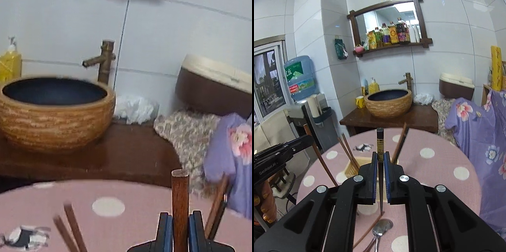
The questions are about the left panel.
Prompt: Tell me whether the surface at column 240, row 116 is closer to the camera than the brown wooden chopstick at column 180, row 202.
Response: no

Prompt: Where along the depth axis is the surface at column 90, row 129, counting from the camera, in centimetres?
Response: 80.6 centimetres

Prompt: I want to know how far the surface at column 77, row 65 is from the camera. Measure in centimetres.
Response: 111.7 centimetres

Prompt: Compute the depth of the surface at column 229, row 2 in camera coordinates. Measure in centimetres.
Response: 105.6 centimetres

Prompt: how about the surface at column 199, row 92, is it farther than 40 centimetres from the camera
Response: yes

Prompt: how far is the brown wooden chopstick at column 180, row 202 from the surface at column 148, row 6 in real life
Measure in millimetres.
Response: 1053 millimetres

